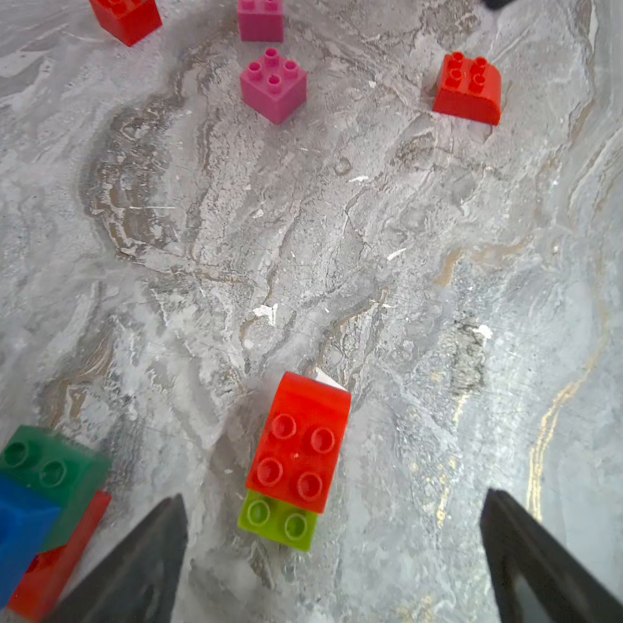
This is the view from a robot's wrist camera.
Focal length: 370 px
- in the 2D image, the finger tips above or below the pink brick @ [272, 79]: Below.
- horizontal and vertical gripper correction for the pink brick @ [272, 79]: Left by 0.039 metres, up by 0.097 metres.
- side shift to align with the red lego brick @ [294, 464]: Left by 0.015 metres.
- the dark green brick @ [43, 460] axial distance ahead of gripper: 0.038 metres.
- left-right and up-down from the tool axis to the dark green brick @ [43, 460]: Left by 0.111 metres, down by 0.028 metres.
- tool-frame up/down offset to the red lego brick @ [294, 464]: Down by 0.032 metres.
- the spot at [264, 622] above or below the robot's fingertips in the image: Below.
